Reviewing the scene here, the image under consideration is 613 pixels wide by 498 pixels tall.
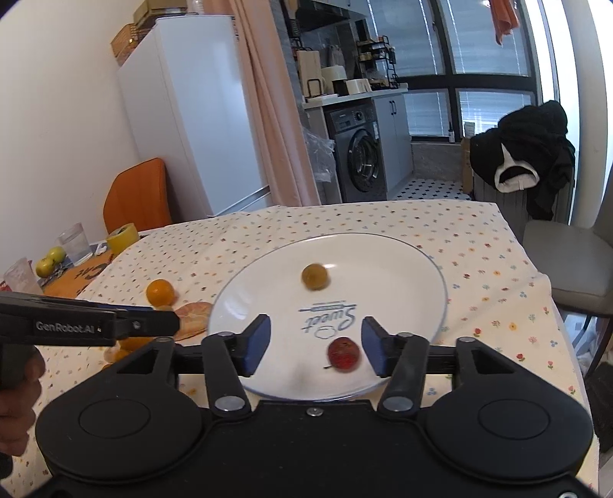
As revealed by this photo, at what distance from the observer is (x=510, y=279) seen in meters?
0.24

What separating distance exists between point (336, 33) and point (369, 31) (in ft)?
1.08

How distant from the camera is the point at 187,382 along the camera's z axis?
0.723 ft

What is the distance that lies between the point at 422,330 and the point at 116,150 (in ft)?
4.97

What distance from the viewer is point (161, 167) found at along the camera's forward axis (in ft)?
3.38

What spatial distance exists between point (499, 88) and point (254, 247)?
252.4cm

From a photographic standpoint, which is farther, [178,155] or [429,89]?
[429,89]

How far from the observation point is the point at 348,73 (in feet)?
7.47

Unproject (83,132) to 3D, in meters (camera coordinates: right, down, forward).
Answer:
(-1.112, -0.580, 0.936)

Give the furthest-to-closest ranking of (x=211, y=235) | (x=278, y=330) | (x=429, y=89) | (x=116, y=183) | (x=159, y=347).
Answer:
(x=429, y=89) → (x=116, y=183) → (x=211, y=235) → (x=278, y=330) → (x=159, y=347)

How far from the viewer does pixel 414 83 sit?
2210 millimetres

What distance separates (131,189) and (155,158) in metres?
0.19

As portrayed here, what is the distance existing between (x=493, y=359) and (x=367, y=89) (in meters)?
2.08

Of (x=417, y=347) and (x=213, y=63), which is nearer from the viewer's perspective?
(x=417, y=347)

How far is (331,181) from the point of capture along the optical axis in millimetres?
1588

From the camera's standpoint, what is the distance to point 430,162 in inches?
96.59

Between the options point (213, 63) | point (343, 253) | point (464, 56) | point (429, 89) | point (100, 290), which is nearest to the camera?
point (343, 253)

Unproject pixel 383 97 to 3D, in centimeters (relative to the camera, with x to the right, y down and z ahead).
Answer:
(53.5, -121.4, 194.8)

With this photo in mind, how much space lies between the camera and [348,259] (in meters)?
0.30

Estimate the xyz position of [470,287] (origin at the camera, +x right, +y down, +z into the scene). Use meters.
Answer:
(0.153, 0.034, 0.250)

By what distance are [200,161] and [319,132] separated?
2.564ft

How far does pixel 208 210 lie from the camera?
3.460 ft

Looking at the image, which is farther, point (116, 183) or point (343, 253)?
point (116, 183)
